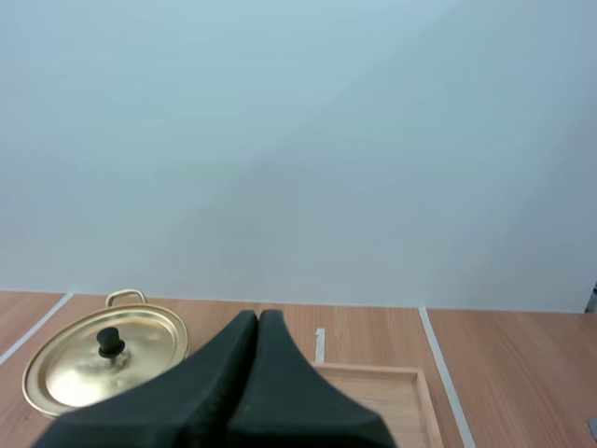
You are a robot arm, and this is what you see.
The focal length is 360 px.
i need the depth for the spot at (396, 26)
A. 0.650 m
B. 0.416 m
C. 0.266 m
B
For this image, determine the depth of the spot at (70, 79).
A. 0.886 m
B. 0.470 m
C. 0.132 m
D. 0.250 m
B
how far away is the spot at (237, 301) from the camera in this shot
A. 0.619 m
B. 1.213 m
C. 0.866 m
A
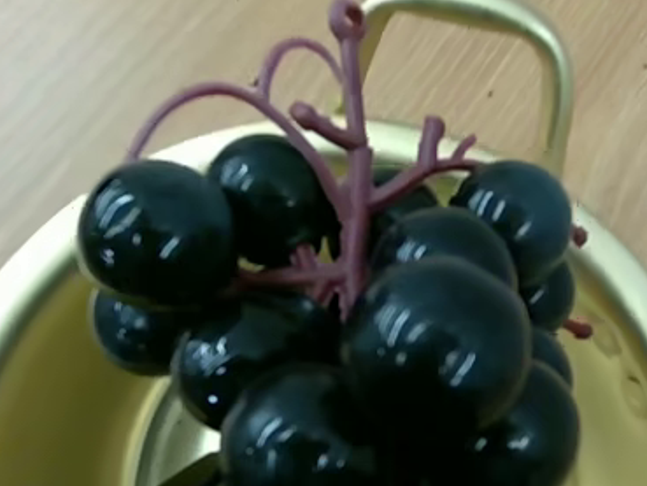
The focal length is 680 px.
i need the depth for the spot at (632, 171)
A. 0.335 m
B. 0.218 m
B
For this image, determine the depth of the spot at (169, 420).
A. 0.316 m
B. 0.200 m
B
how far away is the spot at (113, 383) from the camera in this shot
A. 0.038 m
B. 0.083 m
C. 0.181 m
C
